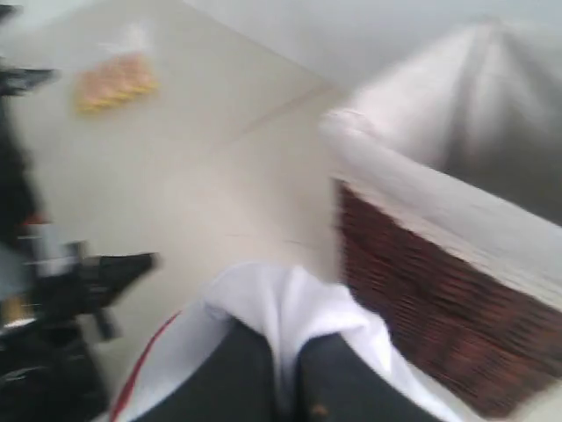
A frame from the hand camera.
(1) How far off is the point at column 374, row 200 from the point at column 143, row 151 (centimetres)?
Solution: 68.7 centimetres.
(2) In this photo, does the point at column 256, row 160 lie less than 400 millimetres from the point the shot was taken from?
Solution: Nope.
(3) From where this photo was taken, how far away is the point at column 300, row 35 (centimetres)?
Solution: 92.6 centimetres.
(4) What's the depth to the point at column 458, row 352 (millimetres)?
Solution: 441 millimetres.
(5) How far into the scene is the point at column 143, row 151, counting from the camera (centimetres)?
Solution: 91.5 centimetres.
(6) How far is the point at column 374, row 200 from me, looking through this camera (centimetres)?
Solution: 33.8 centimetres.
